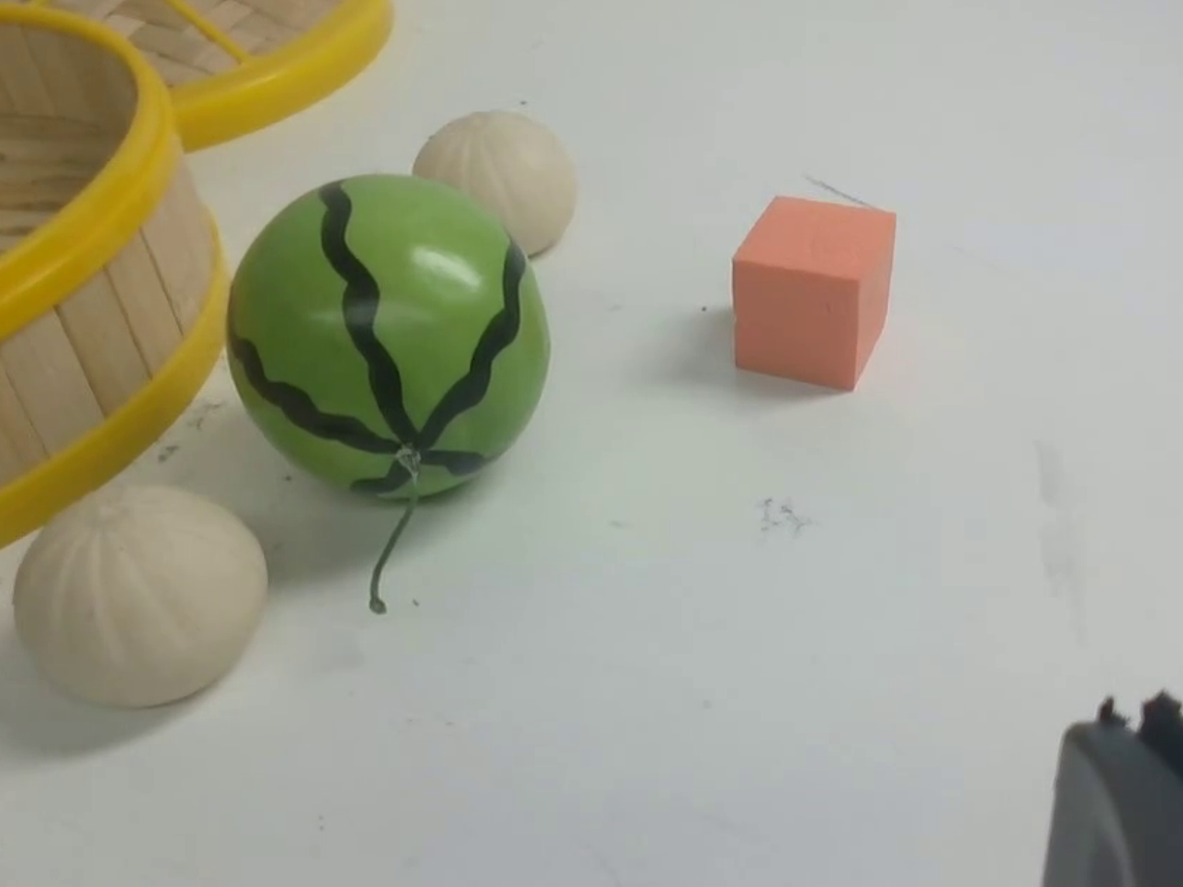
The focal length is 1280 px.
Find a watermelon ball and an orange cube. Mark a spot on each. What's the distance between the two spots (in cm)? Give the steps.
Watermelon ball: pixel (386, 317), depth ≈ 27.1 cm
Orange cube: pixel (812, 260), depth ≈ 32.3 cm
Difference across the image ≈ 10.0 cm
Depth difference = 32.3 - 27.1 = 5.2 cm
Total distance = sqrt(difference across the image^2 + depth difference^2) = sqrt(10.0^2 + 5.2^2) = 11.3 cm
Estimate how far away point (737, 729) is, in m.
0.259
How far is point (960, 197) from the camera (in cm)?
40.2
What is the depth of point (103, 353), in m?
0.321
